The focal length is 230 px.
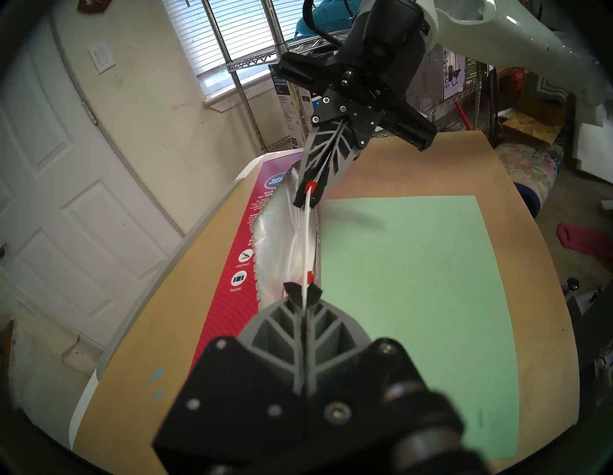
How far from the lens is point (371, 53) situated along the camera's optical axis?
152mm

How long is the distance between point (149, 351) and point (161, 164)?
36.12 inches

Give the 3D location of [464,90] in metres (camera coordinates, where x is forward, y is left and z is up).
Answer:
(1.079, -0.850, 0.781)

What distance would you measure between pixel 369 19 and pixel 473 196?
0.244 meters

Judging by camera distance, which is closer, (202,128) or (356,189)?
(356,189)

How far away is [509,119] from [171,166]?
7.431 feet

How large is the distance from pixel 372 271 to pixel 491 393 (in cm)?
14.4

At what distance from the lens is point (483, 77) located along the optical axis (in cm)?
110.6

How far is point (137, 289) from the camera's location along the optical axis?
113.6 centimetres

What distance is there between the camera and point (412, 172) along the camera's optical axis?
34.6 cm

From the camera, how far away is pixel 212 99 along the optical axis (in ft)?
2.915

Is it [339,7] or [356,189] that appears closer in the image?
[356,189]

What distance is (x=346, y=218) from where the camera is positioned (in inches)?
12.16

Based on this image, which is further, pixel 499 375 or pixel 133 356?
pixel 133 356

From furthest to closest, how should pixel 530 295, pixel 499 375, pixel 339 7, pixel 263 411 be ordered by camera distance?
pixel 339 7, pixel 530 295, pixel 499 375, pixel 263 411

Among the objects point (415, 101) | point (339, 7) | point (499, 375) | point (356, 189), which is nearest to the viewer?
point (499, 375)

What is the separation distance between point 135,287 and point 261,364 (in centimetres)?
139.4

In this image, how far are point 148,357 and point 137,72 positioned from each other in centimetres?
98.2

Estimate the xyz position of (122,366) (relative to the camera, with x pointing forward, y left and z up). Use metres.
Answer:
(0.224, 0.208, -0.149)

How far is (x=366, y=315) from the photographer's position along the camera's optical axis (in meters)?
0.207

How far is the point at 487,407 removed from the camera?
0.128 metres

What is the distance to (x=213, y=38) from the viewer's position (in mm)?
839

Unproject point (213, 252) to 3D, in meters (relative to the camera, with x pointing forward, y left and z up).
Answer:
(0.328, 0.131, -0.024)
